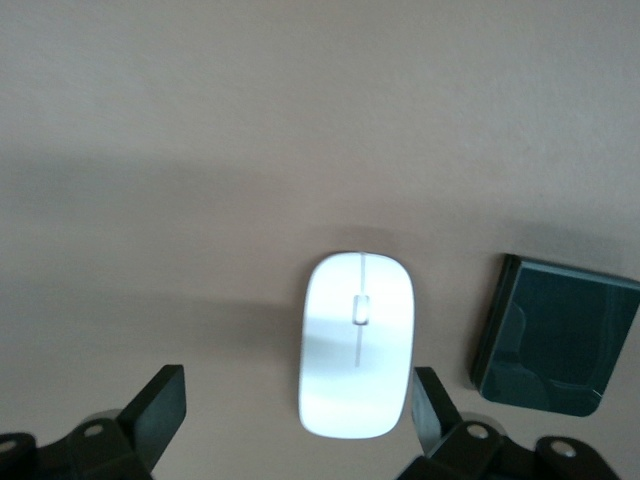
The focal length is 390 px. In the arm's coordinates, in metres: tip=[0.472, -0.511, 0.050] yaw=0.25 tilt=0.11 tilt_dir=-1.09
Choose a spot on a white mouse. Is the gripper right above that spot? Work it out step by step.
White mouse: at (356, 346)
Where the gripper would land: (301, 354)
Gap right in the image ≈ 0.028 m
Gap up in the image ≈ 0.004 m
Image right, in the arm's axes = (cos(yaw), sin(yaw)) = (cos(0.25), sin(0.25)) = (0.969, 0.247)
Image up, in the arm's axes = (-sin(yaw), cos(yaw)) = (-0.247, 0.969)
Move = gap right × image right + gap up × image up = 0.028 × (0.969, 0.247) + 0.004 × (-0.247, 0.969) = (0.026, 0.011) m
New position = tip + move = (0.472, -0.511) + (0.026, 0.011) = (0.498, -0.500) m
Length of the move = √(0.026² + 0.011²) = 0.028 m
Lined up (within 0.02 m)? 0.028 ≥ 0.02, so no
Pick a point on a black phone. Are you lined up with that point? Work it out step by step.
Black phone: at (555, 335)
Where the gripper would land: (301, 354)
Gap right in the image ≈ 0.138 m
Gap up in the image ≈ 0.000 m
Image right, in the arm's axes = (cos(yaw), sin(yaw)) = (cos(0.25), sin(0.25)) = (0.969, 0.247)
Image up, in the arm's axes = (-sin(yaw), cos(yaw)) = (-0.247, 0.969)
Move = gap right × image right + gap up × image up = 0.138 × (0.969, 0.247) + 0.000 × (-0.247, 0.969) = (0.134, 0.034) m
New position = tip + move = (0.472, -0.511) + (0.134, 0.034) = (0.606, -0.477) m
Length of the move = √(0.134² + 0.034²) = 0.138 m
Lined up (within 0.02 m)? 0.138 ≥ 0.02, so no
